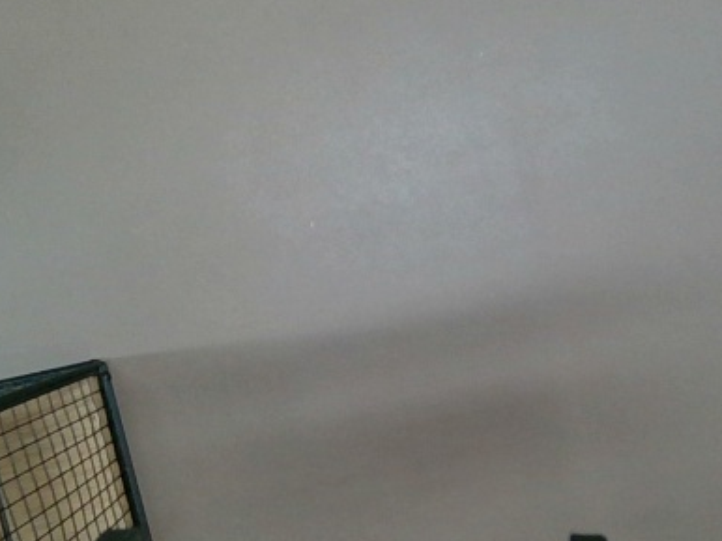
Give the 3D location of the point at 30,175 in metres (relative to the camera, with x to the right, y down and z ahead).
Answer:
(-0.235, -0.068, 0.534)

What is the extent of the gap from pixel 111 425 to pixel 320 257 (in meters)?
0.20

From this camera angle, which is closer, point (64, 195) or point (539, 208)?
point (539, 208)

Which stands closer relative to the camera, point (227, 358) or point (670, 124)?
point (670, 124)

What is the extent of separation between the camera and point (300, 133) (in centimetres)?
51.0

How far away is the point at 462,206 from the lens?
0.50m

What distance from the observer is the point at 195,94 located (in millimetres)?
517

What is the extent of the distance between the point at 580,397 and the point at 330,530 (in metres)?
0.20

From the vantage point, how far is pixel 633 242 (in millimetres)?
489

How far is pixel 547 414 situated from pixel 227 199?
10.70 inches

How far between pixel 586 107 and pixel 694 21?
92 millimetres

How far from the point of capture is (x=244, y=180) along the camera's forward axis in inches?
20.34

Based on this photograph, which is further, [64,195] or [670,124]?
[64,195]

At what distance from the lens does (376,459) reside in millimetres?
517

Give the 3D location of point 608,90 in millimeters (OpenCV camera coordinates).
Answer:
(169, -122, 485)

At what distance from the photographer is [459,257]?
503 millimetres

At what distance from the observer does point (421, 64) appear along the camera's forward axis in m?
0.50

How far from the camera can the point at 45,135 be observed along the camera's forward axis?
531 millimetres

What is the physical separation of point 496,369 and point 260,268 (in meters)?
0.18

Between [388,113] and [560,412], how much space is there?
0.24 meters

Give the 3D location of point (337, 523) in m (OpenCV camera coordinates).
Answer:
(-0.017, 0.184, 0.523)
